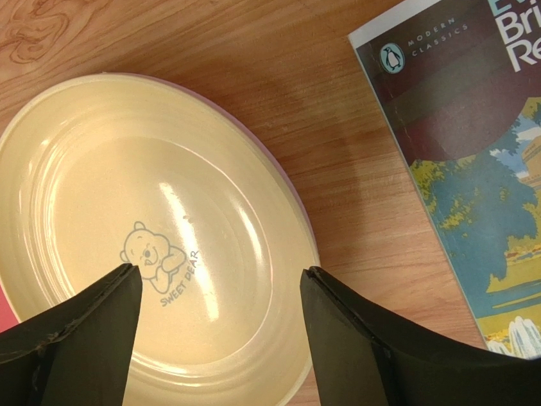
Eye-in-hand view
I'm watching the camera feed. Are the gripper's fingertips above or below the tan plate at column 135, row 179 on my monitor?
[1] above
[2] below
[2]
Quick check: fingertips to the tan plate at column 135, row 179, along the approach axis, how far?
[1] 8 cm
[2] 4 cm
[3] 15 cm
[1]
